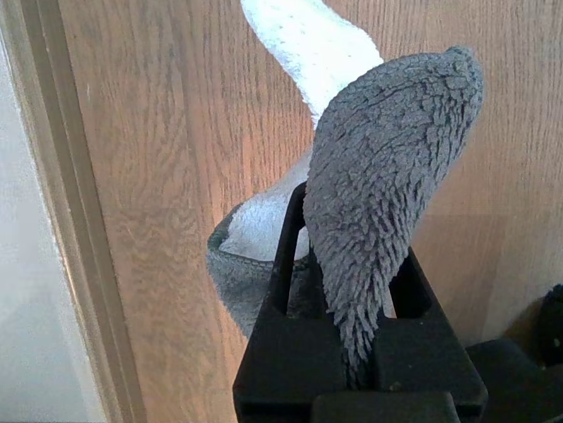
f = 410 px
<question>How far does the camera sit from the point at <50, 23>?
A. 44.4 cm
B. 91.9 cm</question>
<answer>A</answer>
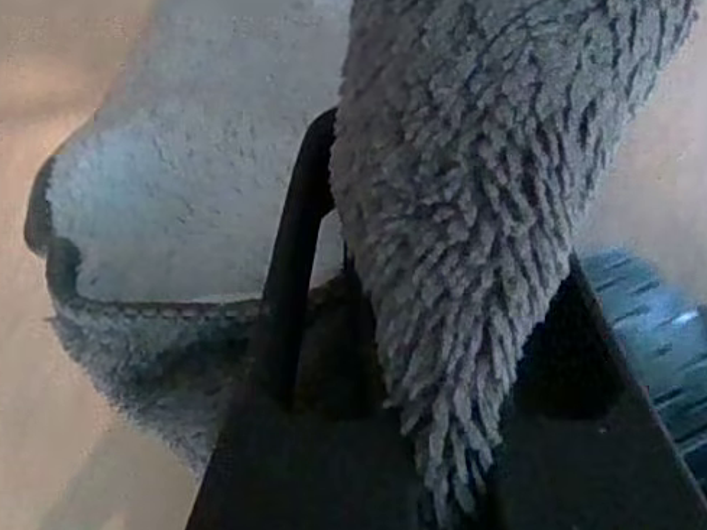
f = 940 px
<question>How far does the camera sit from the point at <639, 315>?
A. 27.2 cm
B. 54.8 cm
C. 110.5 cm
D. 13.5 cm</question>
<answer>B</answer>
